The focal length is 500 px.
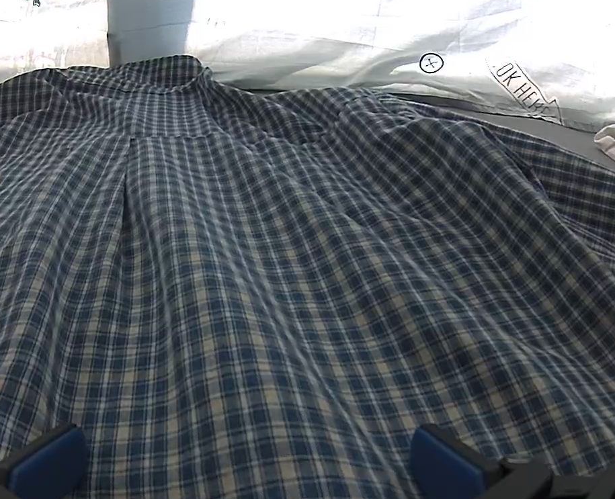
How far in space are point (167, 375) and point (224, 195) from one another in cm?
14.2

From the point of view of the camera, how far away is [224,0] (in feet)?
1.594

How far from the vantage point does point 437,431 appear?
0.405 ft

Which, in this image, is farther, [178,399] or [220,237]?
[220,237]

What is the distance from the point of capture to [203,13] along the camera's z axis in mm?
492

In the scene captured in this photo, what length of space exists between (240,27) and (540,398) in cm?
48.0

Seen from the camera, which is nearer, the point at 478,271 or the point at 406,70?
the point at 478,271

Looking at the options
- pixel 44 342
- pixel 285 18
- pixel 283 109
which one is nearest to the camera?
pixel 44 342

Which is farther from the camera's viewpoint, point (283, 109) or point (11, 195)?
point (283, 109)

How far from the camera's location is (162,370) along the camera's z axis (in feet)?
0.538

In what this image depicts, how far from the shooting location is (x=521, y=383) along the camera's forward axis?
16.1 cm

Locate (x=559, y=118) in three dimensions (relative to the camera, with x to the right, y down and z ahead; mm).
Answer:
(313, -168, 552)

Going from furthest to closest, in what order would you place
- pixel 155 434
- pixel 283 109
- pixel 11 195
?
1. pixel 283 109
2. pixel 11 195
3. pixel 155 434

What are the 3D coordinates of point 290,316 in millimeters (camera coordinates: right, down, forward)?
(-7, 27, 198)

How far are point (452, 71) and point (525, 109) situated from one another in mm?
102

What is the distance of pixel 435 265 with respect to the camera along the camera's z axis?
237 millimetres

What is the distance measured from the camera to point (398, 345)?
18.5 centimetres

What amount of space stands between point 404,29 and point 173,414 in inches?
19.65

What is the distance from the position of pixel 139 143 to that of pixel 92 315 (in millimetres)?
173

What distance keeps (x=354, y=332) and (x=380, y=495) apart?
7.7cm

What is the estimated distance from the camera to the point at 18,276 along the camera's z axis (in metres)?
0.187

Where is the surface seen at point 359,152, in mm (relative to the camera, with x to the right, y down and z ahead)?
(35, -64, 328)

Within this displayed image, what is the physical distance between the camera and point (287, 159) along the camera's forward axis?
330 millimetres
